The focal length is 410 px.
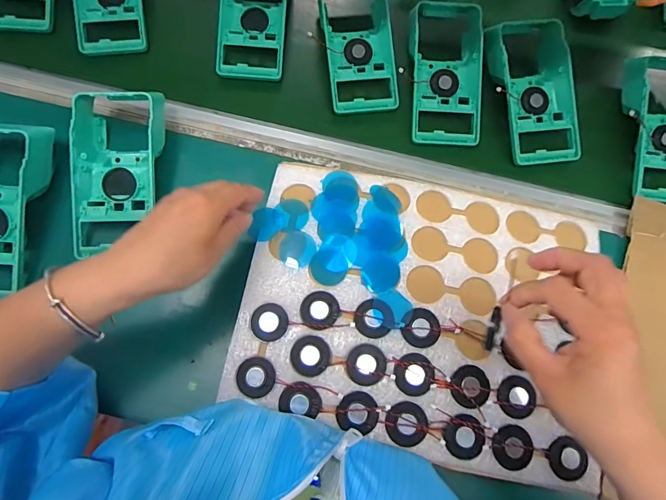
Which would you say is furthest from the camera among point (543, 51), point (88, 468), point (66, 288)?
point (543, 51)

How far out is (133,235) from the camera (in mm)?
284

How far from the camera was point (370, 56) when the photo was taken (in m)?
0.508

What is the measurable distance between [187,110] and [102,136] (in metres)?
0.098

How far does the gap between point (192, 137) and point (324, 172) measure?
0.582ft

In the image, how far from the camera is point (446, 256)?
0.377 m

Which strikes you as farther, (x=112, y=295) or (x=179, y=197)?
(x=179, y=197)

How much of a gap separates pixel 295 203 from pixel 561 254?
23.0cm

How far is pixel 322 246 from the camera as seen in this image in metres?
0.376

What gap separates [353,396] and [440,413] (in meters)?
0.073

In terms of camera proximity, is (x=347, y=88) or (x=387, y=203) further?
(x=347, y=88)

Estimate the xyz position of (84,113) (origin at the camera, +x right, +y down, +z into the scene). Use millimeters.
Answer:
(-266, -146, 436)

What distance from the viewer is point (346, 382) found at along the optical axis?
13.46 inches

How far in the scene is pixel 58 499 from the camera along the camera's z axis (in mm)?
218

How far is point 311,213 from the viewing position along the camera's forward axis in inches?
15.29

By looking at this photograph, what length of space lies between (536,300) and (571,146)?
1.006 ft

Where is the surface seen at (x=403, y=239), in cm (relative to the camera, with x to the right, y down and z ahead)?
(6.6, -1.0, 37.9)

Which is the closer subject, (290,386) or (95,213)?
(290,386)

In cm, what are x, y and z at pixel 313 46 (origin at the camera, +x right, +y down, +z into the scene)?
(-2.6, -27.1, 54.3)

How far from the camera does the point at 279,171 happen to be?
408 mm

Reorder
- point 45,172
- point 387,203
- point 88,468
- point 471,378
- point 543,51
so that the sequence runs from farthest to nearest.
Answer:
1. point 543,51
2. point 45,172
3. point 387,203
4. point 471,378
5. point 88,468

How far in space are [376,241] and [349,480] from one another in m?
0.198

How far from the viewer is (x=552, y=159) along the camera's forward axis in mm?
485
